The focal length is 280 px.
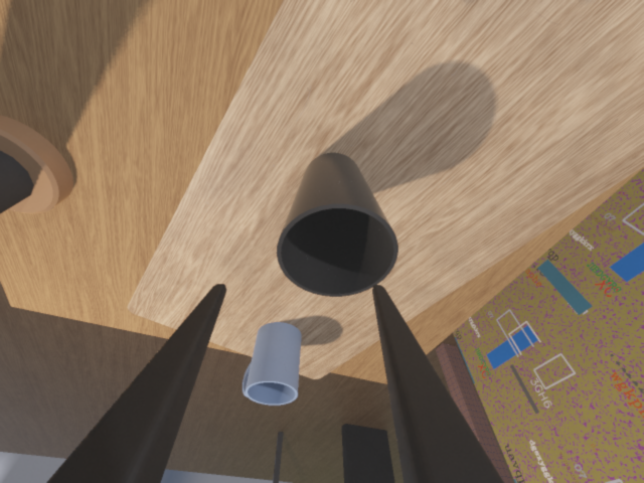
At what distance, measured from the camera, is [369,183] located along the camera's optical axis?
0.28 meters

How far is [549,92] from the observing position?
232 mm

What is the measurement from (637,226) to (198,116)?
2.142ft

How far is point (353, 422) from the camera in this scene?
250.7 cm

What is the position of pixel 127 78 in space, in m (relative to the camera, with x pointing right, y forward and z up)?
(-0.157, 0.229, 0.131)

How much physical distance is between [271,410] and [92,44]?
2.65m

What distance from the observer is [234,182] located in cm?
28.2

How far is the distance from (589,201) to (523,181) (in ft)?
0.27

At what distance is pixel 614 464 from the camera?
15.72 inches

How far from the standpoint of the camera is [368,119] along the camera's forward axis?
0.25m

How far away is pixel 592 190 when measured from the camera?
0.29 metres

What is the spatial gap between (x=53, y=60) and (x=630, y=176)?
1.721ft

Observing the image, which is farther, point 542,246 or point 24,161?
point 542,246

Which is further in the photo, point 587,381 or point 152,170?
point 587,381

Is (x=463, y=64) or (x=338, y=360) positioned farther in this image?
(x=338, y=360)

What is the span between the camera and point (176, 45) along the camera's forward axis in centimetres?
21.6

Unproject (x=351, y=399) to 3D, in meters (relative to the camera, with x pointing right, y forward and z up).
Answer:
(0.234, 2.237, -1.250)
